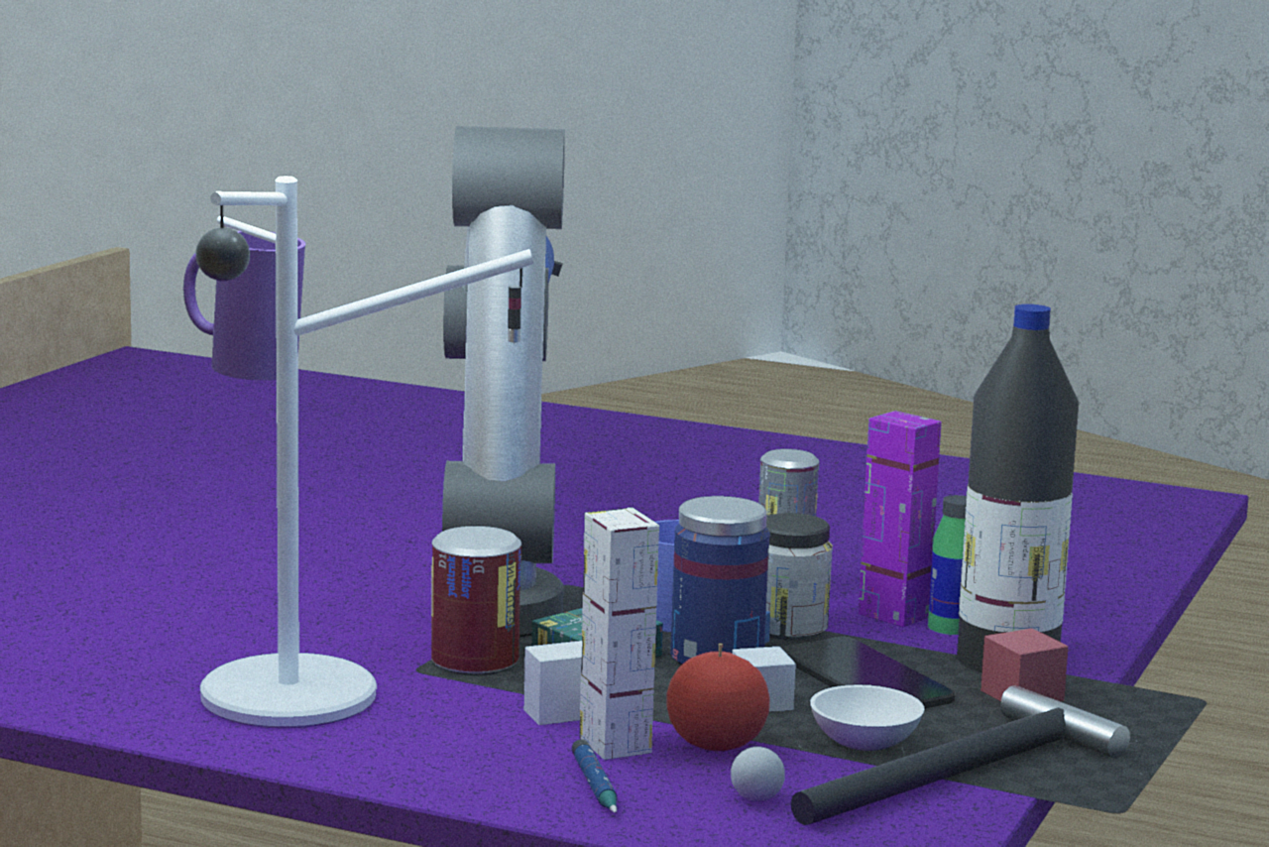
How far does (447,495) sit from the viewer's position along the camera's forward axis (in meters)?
2.165

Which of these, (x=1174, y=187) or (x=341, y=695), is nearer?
(x=341, y=695)

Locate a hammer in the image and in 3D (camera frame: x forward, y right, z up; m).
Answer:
(966, 755), at (1.897, 0.251, -0.251)

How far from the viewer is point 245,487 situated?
261.2 centimetres

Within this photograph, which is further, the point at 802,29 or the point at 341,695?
the point at 802,29

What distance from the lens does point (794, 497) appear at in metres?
2.268

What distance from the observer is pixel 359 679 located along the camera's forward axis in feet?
6.659

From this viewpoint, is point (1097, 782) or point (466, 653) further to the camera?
point (466, 653)

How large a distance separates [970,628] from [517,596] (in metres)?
0.388

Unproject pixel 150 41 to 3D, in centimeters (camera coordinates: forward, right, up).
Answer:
(547.2, -106.0, 83.6)

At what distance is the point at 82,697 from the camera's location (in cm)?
201.1

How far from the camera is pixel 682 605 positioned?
6.897 feet

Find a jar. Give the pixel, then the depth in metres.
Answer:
(798,575), 2.175 metres

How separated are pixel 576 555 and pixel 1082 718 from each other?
61.8 centimetres

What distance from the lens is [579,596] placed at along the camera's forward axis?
7.534 feet

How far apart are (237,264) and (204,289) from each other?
3924 mm

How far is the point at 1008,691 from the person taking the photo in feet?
6.622

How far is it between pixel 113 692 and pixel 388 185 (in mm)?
4039

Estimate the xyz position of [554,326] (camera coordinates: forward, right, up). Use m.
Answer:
(6.428, -0.205, 0.248)
